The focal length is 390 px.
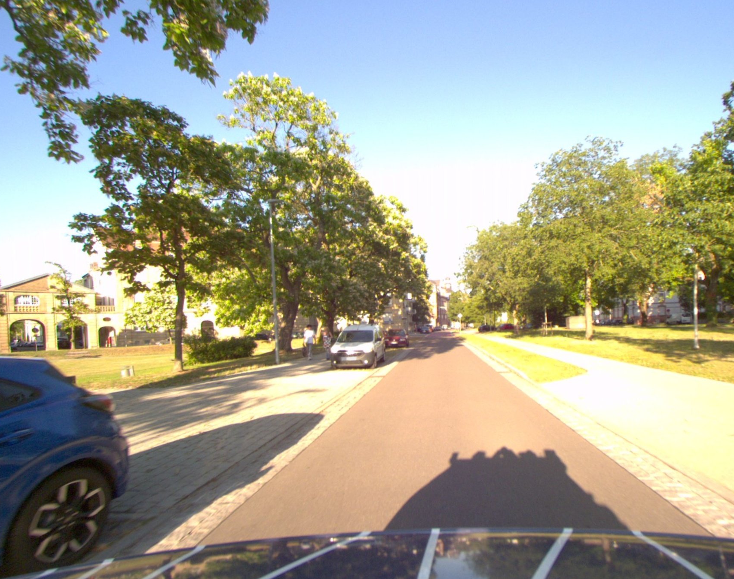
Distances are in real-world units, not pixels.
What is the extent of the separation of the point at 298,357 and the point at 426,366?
7.85 meters

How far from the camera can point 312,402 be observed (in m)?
9.36

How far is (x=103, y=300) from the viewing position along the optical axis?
77.0 m

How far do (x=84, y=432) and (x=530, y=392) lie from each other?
8.51 meters

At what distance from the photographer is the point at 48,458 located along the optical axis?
285 cm

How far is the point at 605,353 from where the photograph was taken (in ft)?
47.8

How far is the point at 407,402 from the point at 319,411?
1.91m

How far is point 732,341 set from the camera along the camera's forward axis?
15.4 meters

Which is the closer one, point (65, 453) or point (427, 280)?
point (65, 453)

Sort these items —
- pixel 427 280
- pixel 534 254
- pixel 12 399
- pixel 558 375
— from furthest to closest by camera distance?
pixel 427 280 > pixel 534 254 > pixel 558 375 > pixel 12 399

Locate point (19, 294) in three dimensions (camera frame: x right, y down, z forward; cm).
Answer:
(-4746, 124, 6481)

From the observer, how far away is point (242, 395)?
10.3m

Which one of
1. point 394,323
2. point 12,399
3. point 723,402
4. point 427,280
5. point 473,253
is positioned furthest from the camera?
point 394,323

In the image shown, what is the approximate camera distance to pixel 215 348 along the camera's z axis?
2079 cm

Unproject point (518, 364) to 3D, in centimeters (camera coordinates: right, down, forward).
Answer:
(584, 284, 1398)

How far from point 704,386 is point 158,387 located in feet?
45.2

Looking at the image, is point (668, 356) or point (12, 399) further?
point (668, 356)

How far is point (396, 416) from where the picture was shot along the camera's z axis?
728 cm

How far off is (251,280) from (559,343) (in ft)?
64.3

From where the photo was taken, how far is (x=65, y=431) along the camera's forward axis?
10.3 feet

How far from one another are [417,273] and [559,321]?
95.9ft

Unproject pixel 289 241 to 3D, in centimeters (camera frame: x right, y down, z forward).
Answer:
(-345, -220, 2003)

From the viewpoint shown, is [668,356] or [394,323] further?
[394,323]
